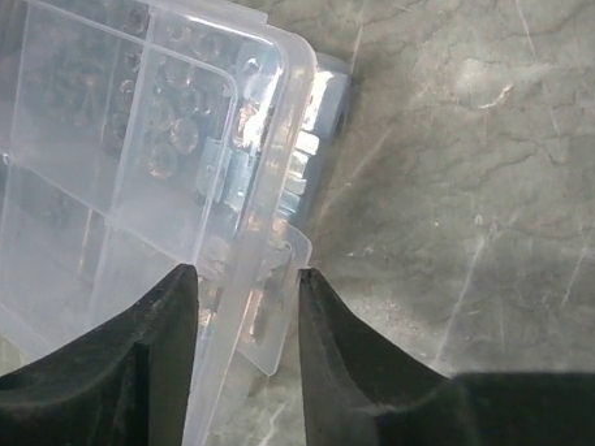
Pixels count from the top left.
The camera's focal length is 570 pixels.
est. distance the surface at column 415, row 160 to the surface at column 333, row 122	27 millimeters
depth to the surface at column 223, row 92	150 millimeters
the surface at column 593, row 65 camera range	138 millimeters
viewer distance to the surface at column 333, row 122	169 millimeters
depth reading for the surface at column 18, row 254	201 millimeters
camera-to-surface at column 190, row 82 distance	155 millimeters
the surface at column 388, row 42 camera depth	162 millimeters
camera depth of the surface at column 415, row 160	163 millimeters
